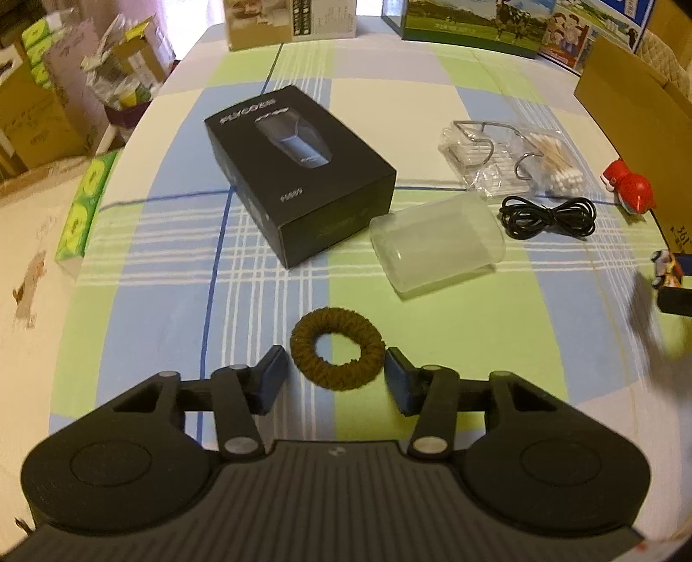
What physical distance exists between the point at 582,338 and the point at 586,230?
0.316ft

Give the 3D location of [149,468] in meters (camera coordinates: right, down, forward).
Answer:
(-0.037, 0.038, 0.047)

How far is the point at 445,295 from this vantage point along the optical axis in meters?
0.19

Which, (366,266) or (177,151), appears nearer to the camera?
(366,266)

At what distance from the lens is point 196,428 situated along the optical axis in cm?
14.7

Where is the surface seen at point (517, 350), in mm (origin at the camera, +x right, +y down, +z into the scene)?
(111, 46, 172)

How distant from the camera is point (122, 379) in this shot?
157 mm

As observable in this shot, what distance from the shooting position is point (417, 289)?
193 mm

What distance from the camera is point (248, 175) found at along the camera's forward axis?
17.7cm

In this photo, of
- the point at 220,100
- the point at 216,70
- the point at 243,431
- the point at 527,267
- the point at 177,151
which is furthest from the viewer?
the point at 216,70

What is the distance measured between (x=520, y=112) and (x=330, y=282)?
0.32 m

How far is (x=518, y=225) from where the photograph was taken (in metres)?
0.21

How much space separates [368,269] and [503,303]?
0.09 m

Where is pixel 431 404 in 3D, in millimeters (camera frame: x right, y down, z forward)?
(25, 34, 78)

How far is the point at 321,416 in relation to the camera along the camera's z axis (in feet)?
0.51

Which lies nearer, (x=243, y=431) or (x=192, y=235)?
(x=243, y=431)

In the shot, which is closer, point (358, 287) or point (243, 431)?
point (243, 431)

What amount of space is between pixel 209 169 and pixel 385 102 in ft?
0.60

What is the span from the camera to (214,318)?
18.0 centimetres

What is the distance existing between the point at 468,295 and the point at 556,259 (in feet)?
0.30

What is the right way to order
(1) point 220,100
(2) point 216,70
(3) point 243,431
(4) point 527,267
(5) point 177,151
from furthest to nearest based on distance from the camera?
(2) point 216,70 → (1) point 220,100 → (5) point 177,151 → (4) point 527,267 → (3) point 243,431

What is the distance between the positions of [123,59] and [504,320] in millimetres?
1034

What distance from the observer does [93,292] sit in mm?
184
